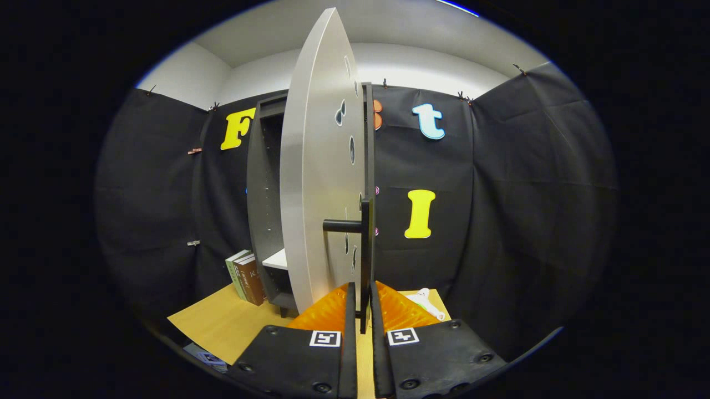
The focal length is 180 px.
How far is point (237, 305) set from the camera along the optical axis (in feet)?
1.66

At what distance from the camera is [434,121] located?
0.80 meters

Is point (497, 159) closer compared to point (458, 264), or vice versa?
point (497, 159)

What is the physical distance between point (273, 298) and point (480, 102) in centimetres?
142.2

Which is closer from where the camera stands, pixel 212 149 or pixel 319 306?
pixel 319 306

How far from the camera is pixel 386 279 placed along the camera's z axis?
0.93m

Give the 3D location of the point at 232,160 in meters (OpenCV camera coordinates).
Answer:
(-0.692, -0.287, 0.789)

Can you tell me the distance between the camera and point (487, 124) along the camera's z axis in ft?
2.23

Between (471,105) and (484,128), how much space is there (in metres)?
0.21

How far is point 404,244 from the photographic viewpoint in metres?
0.90

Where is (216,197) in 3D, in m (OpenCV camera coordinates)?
(-0.804, -0.060, 0.787)

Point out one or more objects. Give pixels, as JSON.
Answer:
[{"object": "light wooden tabletop", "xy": [222, 324]}, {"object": "pale shelf", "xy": [275, 259]}]

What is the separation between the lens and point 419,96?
786 millimetres

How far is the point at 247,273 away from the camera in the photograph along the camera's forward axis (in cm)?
53.4

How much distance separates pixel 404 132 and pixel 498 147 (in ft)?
1.62

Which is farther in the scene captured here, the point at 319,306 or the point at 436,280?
the point at 436,280

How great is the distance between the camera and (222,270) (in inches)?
31.35

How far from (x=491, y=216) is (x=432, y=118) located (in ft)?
2.15
